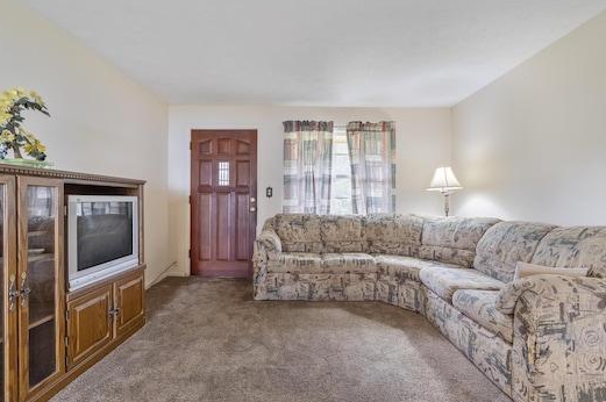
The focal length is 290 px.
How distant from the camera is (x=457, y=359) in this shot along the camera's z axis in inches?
78.8

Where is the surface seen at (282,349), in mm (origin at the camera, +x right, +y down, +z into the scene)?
(-152, 1096, 2156)

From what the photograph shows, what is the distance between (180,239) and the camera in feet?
13.7

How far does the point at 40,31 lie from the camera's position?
215 cm

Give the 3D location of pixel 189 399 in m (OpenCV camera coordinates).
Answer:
(-0.63, 1.10, 1.63)

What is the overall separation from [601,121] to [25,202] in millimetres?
3633

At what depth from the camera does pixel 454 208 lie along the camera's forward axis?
13.2 feet

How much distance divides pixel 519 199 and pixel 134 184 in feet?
11.6

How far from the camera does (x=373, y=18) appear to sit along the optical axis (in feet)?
6.84

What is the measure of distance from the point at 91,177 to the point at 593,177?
354cm

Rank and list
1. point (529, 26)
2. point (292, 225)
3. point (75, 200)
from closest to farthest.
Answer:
point (75, 200) → point (529, 26) → point (292, 225)

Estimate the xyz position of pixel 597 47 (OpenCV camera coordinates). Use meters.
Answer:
(2.12, -1.11, 2.05)

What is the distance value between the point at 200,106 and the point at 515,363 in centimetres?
428

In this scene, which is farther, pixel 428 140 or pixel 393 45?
pixel 428 140

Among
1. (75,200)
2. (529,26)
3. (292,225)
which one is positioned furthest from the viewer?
(292,225)

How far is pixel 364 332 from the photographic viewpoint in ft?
7.95

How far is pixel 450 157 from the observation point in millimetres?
4099

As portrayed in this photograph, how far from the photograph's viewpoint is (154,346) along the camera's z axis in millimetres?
2202

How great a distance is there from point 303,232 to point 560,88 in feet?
9.29

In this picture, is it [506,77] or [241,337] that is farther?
[506,77]

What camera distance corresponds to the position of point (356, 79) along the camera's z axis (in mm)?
3135

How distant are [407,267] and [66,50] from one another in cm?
357
